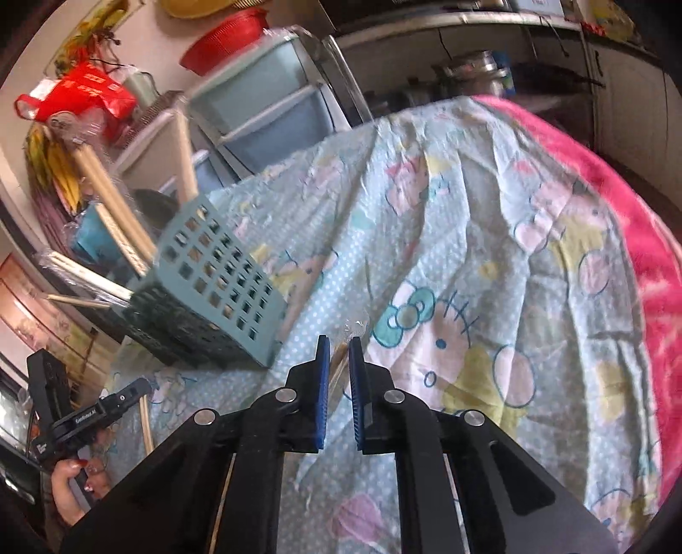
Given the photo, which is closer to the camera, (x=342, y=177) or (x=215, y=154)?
(x=342, y=177)

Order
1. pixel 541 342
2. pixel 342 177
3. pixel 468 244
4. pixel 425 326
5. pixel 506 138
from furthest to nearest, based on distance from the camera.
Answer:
pixel 342 177 > pixel 506 138 > pixel 468 244 > pixel 425 326 > pixel 541 342

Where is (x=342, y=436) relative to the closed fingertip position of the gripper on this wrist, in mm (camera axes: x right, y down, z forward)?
(1, 53, 2)

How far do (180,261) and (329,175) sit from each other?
0.270m

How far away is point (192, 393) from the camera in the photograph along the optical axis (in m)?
0.203

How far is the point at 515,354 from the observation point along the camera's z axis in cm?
11.3

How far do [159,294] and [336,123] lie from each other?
662mm

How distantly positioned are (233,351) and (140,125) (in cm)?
77.2

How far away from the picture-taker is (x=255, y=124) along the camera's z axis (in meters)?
0.542

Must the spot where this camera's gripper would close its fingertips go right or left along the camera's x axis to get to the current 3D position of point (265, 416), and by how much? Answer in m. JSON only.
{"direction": "left", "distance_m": 0.022}

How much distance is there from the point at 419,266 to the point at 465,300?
0.042 metres

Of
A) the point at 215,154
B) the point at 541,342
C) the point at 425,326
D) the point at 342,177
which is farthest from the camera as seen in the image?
the point at 215,154

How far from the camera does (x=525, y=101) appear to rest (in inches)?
22.68

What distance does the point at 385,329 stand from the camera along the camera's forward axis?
0.159m

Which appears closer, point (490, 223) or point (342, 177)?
point (490, 223)

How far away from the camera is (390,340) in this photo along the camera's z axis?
0.154 metres

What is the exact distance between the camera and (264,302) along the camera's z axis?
0.668 ft

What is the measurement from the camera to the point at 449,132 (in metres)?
0.293

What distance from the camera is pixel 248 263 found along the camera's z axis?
193 millimetres

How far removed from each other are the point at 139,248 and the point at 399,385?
160 millimetres

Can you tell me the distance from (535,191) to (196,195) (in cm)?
26.6

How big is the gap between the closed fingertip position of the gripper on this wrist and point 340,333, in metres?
0.049

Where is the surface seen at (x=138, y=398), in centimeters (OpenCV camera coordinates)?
(-21.4, 12.6, 19.7)

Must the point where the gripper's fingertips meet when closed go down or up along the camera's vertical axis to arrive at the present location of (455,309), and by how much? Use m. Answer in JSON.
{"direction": "up", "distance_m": 0.019}

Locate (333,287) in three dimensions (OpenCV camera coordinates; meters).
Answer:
(-0.004, 0.005, 0.204)

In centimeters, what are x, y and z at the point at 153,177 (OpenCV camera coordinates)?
(-54.6, -30.2, 58.5)

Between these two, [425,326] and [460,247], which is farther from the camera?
[460,247]
